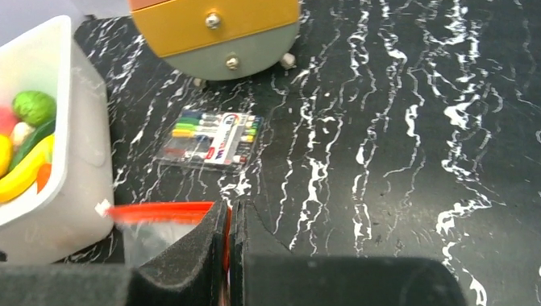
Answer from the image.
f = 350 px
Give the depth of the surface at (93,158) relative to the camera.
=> 0.484 meters
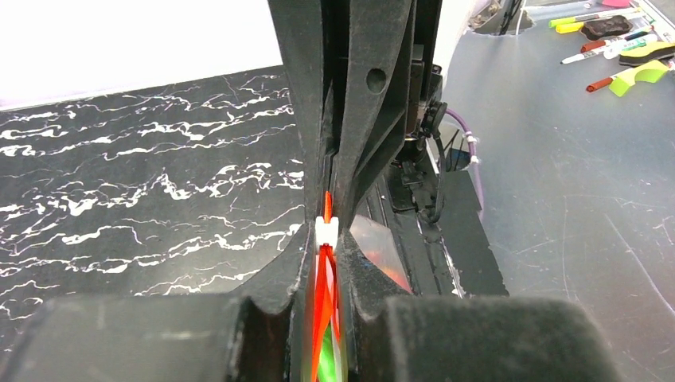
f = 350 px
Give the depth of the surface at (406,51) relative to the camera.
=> 0.131 meters
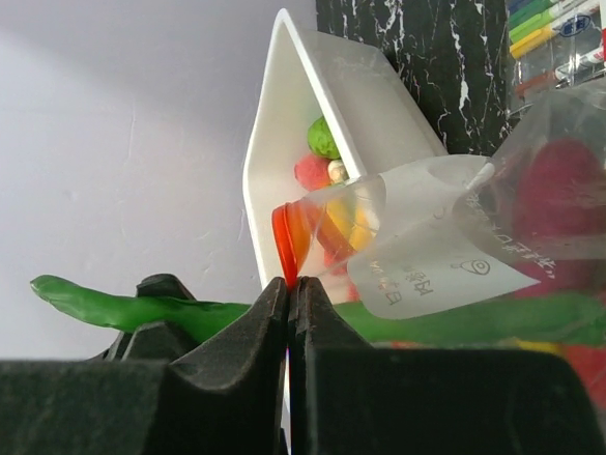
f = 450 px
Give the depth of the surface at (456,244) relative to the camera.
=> 0.180 meters
